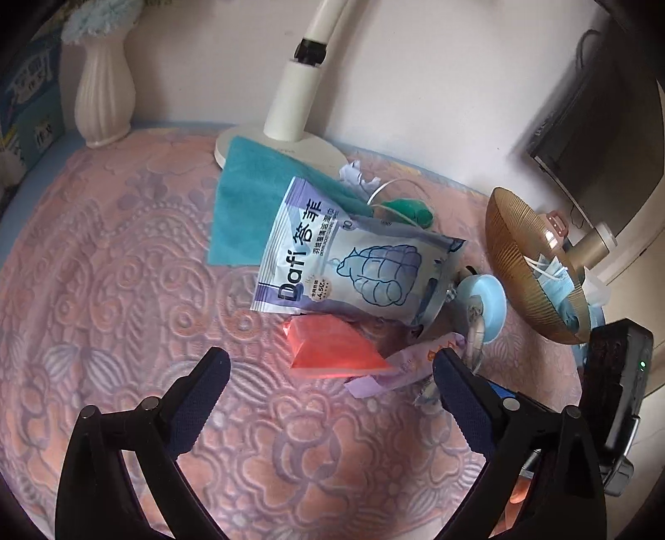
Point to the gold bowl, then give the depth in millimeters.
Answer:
[523,266], 214 millimeters

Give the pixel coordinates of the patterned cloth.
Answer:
(104, 299)

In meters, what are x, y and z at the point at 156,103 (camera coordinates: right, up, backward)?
(-0.244, 0.246, -0.233)

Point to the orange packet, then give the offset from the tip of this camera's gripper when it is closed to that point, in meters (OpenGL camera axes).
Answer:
(332, 347), offset (0.002, -0.002, -0.003)

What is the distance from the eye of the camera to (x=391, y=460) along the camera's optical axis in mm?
139

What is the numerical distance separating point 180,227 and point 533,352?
1.382ft

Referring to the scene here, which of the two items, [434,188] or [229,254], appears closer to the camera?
[229,254]

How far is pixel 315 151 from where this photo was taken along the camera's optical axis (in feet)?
0.921

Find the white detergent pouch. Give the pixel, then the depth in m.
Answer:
(353, 261), 0.170 m

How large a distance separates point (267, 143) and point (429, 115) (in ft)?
0.867

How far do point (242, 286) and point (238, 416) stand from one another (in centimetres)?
8.9

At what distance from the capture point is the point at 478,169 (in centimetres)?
42.7

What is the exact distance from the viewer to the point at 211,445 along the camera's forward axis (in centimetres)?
11.2

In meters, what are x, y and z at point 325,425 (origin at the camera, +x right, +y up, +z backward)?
(-0.003, -0.094, -0.143)

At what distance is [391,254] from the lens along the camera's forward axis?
16.5cm

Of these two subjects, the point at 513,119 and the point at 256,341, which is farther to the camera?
the point at 513,119

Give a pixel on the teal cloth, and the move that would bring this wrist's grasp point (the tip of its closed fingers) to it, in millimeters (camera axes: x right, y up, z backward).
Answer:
(245,207), offset (-57, 82, -31)

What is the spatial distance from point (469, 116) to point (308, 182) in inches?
14.54

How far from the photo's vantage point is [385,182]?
313 mm

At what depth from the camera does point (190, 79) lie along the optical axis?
0.224 meters

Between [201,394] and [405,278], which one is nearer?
[201,394]

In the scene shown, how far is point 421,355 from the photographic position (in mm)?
146
